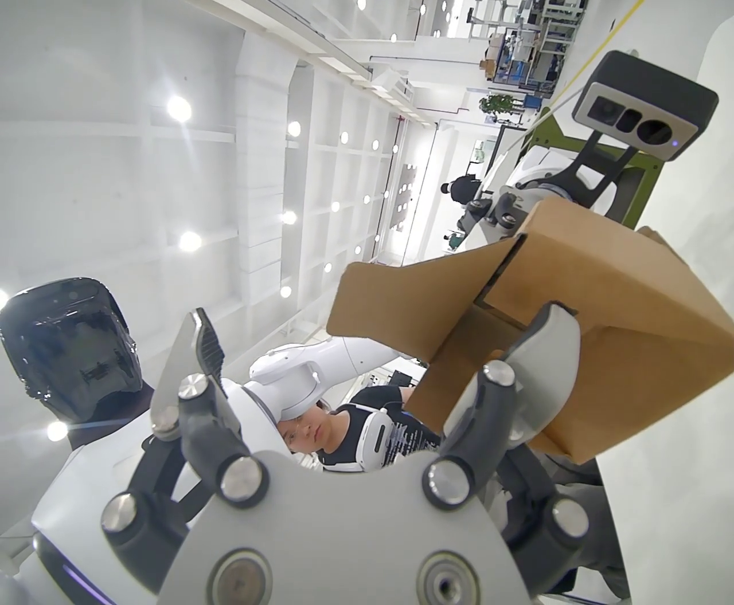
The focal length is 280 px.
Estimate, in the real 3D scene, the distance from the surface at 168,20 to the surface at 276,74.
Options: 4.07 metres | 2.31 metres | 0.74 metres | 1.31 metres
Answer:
1.31 metres
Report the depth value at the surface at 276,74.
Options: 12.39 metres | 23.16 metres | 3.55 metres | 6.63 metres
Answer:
3.55 metres
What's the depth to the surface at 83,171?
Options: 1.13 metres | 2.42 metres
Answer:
2.42 metres
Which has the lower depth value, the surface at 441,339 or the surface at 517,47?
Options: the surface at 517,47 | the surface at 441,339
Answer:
the surface at 441,339
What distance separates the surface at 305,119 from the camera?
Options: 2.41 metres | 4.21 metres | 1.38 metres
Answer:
4.21 metres
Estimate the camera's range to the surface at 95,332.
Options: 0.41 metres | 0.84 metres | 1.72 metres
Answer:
0.41 metres
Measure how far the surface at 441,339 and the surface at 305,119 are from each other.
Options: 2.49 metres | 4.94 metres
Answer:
4.94 metres
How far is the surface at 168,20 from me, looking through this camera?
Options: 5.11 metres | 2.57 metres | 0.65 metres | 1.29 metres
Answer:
2.57 metres
